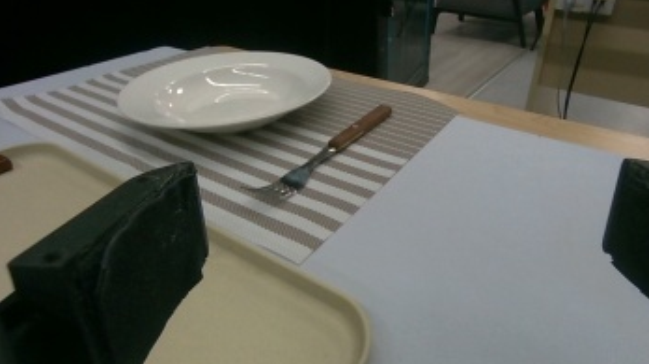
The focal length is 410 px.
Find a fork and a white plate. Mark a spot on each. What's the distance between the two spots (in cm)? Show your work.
Fork: at (284, 187), depth: about 32.8 cm
White plate: at (220, 94), depth: about 47.2 cm
Offset across the image: about 15.1 cm
Depth offset = 47.2 - 32.8 = 14.4 cm
Total distance = sqrt(offset across the image^2 + depth offset^2) = sqrt(15.1^2 + 14.4^2) = 20.9 cm
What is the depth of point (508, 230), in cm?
28.8
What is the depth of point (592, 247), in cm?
27.4
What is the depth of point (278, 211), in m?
0.302
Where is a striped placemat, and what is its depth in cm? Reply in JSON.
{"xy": [69, 114], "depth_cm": 44.0}
